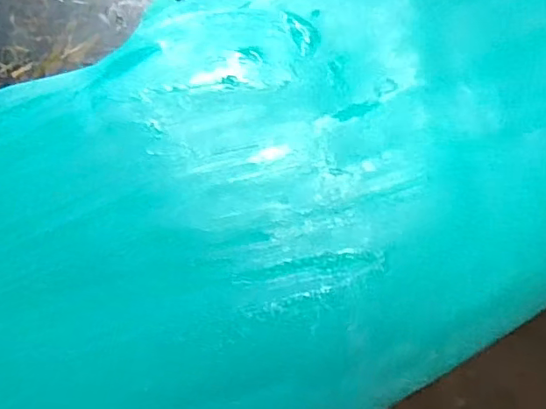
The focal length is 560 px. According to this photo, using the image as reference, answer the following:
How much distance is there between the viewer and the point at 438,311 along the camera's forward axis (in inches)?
16.16

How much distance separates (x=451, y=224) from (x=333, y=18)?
168 millimetres

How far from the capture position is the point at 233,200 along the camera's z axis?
0.40m

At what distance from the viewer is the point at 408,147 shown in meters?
0.40

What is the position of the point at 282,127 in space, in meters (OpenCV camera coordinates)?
(0.007, -0.057, 0.400)

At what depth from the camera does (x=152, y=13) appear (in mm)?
394

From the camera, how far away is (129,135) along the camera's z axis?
38.7 centimetres

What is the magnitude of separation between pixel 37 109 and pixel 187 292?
6.75 inches

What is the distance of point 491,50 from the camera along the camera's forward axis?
15.69 inches

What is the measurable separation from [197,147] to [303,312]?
136 mm

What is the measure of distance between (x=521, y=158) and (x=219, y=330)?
0.791ft

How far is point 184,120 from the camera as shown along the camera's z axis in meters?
0.39

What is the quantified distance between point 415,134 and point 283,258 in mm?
128

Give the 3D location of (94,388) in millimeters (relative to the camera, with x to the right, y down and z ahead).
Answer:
(-125, 125, 406)

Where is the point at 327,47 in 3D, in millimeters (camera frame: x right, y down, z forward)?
(40, -115, 397)

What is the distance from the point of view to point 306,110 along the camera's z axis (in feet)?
1.31

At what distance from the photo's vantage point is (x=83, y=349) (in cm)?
41.0

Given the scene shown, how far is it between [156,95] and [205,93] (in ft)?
0.12
